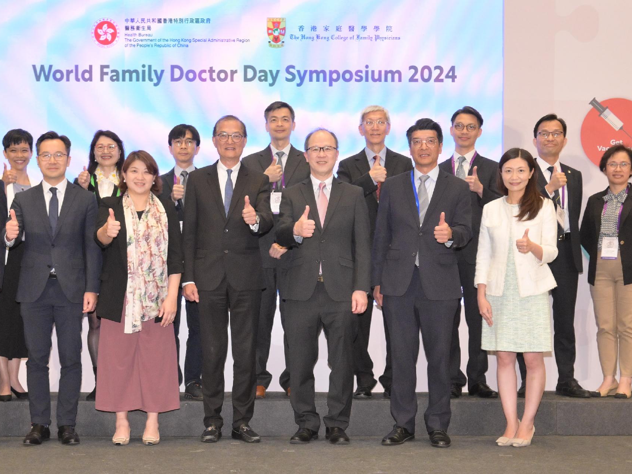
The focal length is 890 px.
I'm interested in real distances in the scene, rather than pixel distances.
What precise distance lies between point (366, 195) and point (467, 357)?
59.9 inches

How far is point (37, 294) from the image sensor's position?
3.91 metres

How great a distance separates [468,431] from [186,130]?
213 cm

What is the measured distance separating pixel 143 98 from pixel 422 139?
207 centimetres

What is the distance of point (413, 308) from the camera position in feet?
13.7

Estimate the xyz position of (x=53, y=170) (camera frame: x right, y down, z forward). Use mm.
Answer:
(-1201, -303, 3989)

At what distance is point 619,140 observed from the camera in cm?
574

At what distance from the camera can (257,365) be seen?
192 inches

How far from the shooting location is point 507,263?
415cm

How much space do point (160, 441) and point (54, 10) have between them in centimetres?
286

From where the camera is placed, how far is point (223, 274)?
13.3 feet

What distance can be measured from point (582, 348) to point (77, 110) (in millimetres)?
3505

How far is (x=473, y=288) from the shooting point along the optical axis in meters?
4.60

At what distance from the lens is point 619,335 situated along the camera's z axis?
16.3ft

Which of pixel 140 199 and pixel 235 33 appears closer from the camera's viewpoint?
pixel 140 199

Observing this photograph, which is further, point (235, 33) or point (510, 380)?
point (235, 33)

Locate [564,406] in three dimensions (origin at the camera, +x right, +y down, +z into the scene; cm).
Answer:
(127, 87, 470)

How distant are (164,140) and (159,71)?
0.43 m

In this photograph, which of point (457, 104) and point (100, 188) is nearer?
point (100, 188)

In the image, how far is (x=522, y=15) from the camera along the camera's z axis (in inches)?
225

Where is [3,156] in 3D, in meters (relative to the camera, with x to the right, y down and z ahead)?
(-1.95, -0.50, 5.41)
